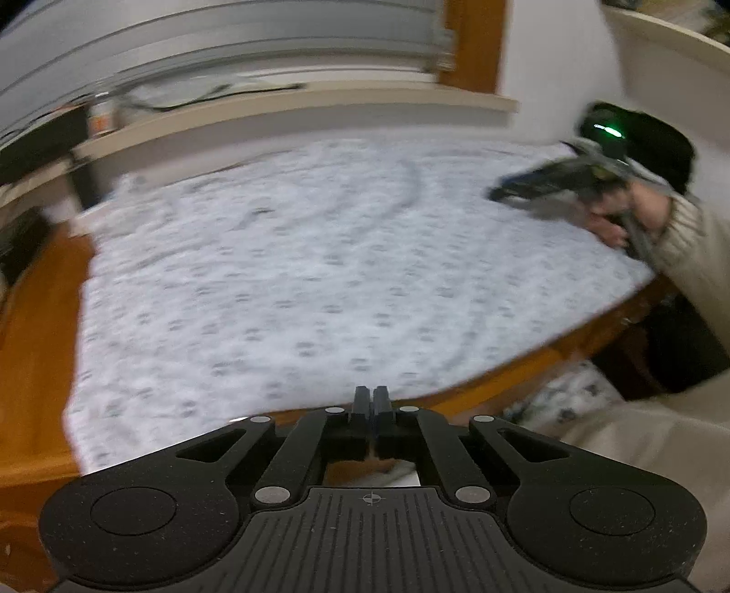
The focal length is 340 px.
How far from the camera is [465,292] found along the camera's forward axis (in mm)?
270

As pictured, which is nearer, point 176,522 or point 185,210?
point 176,522

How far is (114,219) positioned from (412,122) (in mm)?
511

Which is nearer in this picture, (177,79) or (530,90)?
(177,79)

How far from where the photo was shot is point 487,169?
495 mm

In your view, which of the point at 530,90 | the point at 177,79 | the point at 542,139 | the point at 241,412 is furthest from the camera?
the point at 542,139

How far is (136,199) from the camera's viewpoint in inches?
13.05

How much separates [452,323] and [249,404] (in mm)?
152

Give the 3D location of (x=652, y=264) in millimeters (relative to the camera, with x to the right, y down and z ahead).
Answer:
(373, -61, 342)

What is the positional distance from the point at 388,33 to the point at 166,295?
58.9 centimetres

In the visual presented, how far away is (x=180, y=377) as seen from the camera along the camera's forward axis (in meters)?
0.194

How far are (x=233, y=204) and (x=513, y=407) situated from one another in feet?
1.430

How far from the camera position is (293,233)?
312 mm

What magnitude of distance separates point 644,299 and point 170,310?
65.2cm

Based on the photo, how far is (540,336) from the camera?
25.9 centimetres

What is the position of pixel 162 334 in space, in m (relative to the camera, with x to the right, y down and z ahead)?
(-0.155, 0.018, 0.218)

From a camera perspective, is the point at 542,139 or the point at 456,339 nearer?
the point at 456,339

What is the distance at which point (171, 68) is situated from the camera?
374 mm

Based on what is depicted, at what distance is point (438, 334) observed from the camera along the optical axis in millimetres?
241

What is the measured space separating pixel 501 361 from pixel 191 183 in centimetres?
41.8

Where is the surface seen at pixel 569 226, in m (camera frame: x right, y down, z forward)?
(0.251, -0.107, 0.380)

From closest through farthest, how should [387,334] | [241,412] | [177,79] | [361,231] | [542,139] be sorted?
[241,412] → [387,334] → [361,231] → [177,79] → [542,139]

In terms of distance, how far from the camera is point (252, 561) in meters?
0.042
